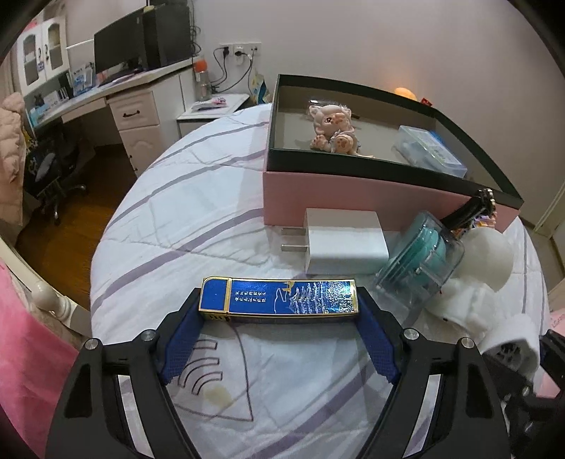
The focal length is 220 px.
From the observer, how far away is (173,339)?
6.9 cm

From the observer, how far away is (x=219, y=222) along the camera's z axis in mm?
148

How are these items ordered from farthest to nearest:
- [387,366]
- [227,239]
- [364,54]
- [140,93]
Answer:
[364,54] > [140,93] > [227,239] > [387,366]

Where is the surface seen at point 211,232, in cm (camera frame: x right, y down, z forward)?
(-4.4, 0.0, 14.2)

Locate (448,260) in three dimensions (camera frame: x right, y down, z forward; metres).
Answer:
(0.093, 0.015, 0.090)

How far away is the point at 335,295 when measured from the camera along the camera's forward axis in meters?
0.10

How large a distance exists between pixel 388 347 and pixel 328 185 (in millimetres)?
93

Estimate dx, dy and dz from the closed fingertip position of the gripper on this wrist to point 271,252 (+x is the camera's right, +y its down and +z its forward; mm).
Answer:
(-3, -22, 5)

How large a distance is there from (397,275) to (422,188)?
6.5cm

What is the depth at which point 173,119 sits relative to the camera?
2.997ft

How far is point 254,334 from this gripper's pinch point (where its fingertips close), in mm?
35

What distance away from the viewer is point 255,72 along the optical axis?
3.334ft

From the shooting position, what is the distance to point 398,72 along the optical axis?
84.8 centimetres

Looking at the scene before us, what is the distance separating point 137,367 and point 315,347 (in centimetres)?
8.4

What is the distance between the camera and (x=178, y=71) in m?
0.80

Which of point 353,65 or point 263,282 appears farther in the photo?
point 353,65

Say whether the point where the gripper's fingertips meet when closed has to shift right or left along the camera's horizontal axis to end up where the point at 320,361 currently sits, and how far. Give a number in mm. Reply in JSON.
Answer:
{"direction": "right", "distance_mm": 22}

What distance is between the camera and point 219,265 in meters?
0.13

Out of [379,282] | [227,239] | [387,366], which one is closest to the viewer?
[387,366]

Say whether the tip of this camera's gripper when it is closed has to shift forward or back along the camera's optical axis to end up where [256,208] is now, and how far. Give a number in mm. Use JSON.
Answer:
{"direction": "forward", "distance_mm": 28}

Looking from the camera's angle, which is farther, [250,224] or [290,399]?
[250,224]

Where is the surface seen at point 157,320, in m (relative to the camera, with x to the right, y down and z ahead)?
(-0.067, 0.049, 0.102)

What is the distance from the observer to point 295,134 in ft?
0.76

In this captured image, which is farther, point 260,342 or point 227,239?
point 227,239

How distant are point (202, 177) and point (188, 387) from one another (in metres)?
0.16

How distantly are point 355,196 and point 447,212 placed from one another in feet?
0.29

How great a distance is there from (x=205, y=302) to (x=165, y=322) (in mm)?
24
